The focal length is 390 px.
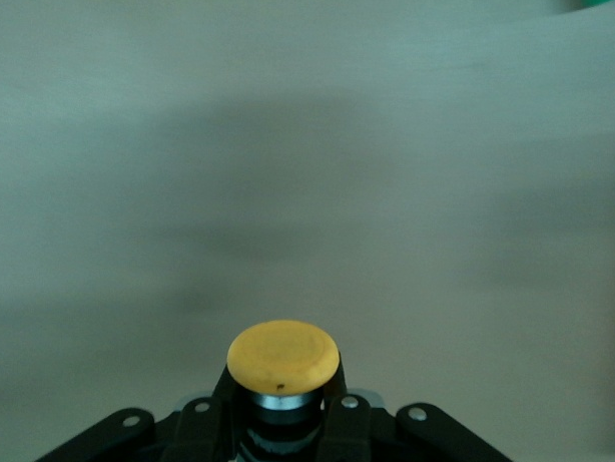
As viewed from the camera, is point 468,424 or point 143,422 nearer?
point 143,422

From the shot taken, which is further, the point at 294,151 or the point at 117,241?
the point at 117,241

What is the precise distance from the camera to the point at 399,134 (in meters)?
0.306

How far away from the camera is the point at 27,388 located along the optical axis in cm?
44.2

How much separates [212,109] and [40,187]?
0.594 feet

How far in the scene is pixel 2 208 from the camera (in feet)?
1.190

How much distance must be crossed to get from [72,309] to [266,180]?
250mm

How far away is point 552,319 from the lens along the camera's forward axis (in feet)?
1.150

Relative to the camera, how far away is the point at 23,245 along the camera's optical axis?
37.4cm

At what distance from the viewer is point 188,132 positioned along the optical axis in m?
0.321

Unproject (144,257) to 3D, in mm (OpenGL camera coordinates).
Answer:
(-154, -25, -367)

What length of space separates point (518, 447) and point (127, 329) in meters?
0.431

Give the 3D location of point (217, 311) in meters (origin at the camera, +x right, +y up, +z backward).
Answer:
(-0.088, -0.079, -0.381)

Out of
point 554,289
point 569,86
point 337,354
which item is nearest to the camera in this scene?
point 337,354

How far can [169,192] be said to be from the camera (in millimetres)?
342

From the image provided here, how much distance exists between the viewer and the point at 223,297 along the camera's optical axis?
1.230 feet

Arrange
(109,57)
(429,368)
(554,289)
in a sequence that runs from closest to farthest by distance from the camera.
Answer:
1. (109,57)
2. (554,289)
3. (429,368)

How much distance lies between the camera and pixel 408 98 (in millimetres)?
295

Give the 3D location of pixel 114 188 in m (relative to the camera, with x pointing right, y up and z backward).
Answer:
(-0.172, 0.038, -0.345)

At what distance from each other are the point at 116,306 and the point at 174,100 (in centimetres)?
21.5

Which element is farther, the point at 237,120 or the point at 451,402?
the point at 451,402

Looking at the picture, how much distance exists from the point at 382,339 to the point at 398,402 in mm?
81

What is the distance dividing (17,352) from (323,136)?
15.98 inches
